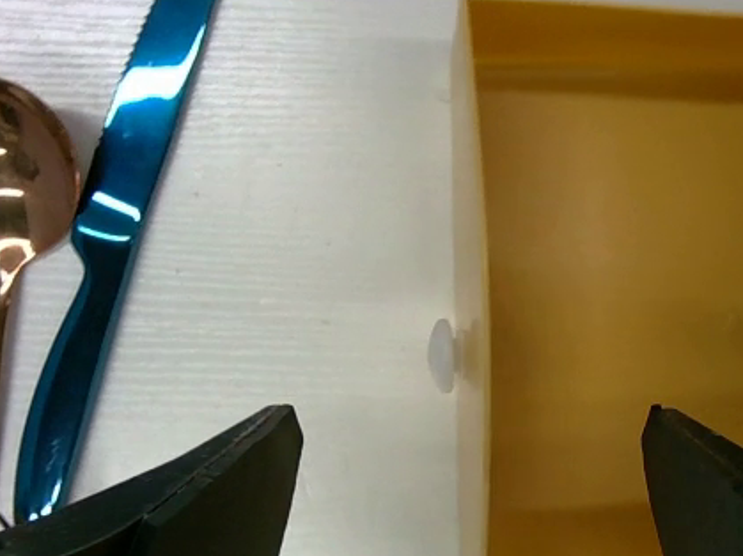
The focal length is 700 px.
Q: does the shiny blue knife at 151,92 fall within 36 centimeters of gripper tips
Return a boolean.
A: True
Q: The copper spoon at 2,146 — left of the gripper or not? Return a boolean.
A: True
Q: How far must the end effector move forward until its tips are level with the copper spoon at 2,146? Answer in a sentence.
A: Looking down the gripper's axis, the fingertips are behind the copper spoon at 2,146 by 7.8 centimeters.
